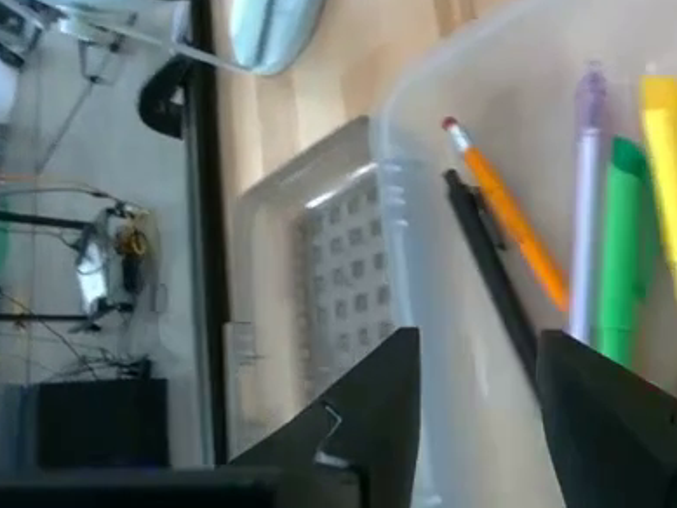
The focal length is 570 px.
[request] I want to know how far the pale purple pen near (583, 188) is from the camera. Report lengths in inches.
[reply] Roughly 7.0 inches from the viewpoint.
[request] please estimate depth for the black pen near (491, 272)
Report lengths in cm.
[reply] I'd estimate 20.6 centimetres.
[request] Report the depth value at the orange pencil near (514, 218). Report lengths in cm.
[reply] I'd say 20.1 centimetres.
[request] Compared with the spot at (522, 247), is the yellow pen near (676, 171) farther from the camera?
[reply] No
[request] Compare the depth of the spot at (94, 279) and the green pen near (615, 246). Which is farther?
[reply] Looks like the spot at (94, 279).
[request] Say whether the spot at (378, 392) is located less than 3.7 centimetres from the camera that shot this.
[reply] No
